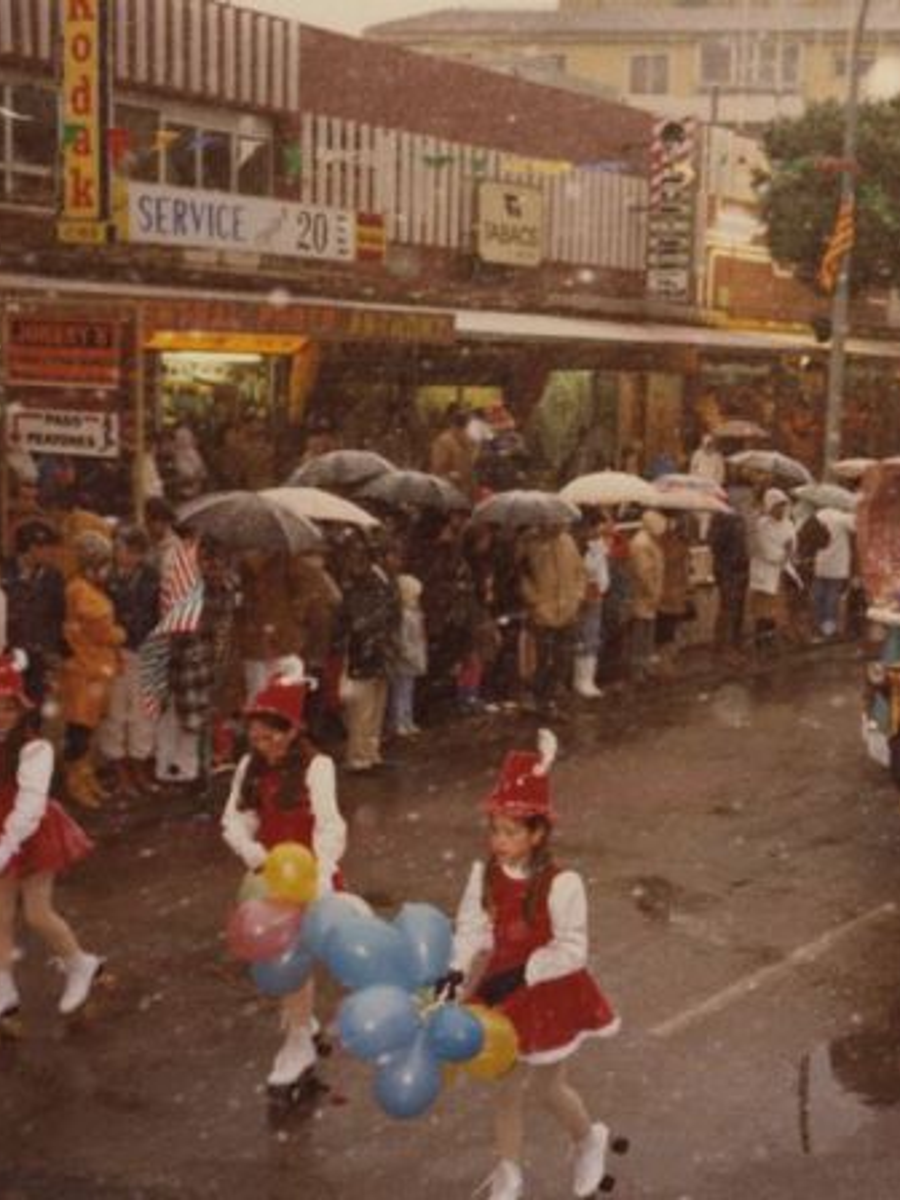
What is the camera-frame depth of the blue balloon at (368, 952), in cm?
612.5
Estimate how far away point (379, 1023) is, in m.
5.89
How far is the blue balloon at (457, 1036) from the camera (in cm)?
591.0
